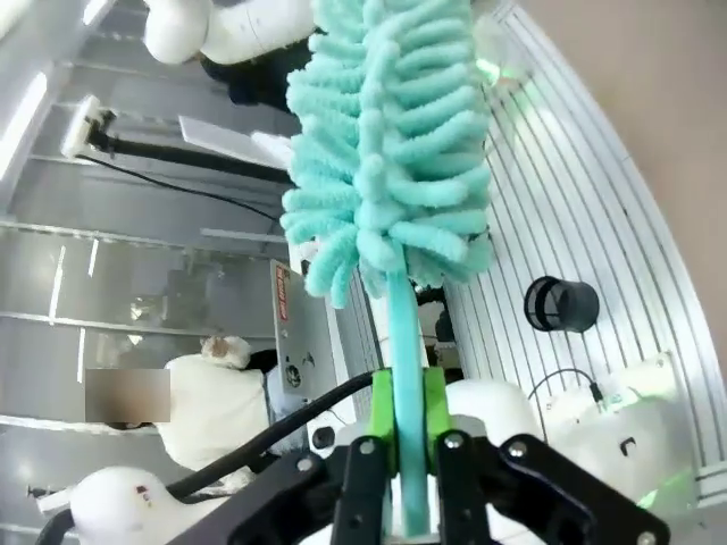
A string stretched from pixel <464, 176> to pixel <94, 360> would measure 3.1 metres.
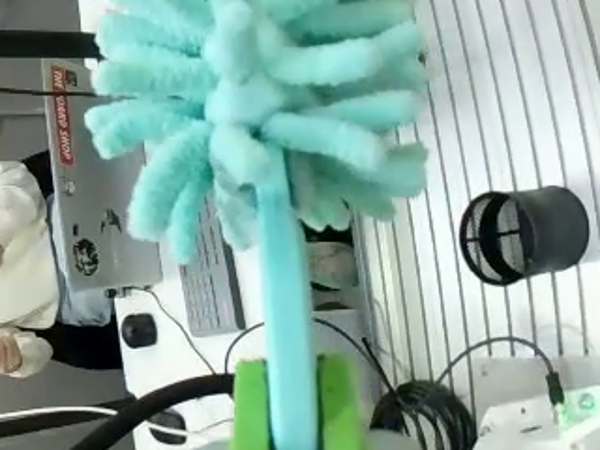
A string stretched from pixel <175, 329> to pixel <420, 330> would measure 0.5 metres.
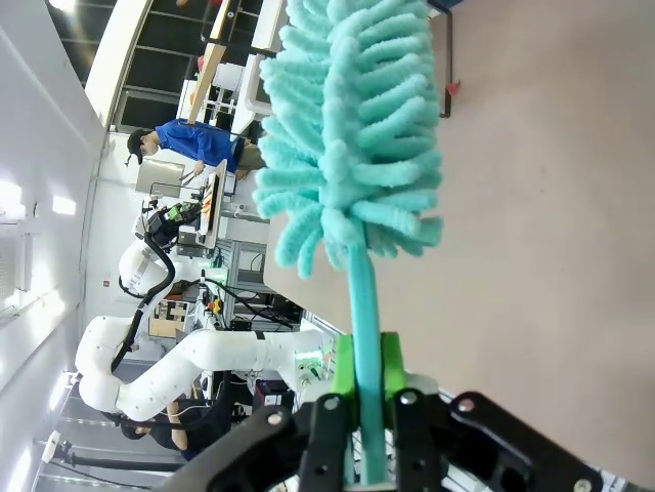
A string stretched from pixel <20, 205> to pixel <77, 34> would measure 2.9 metres.
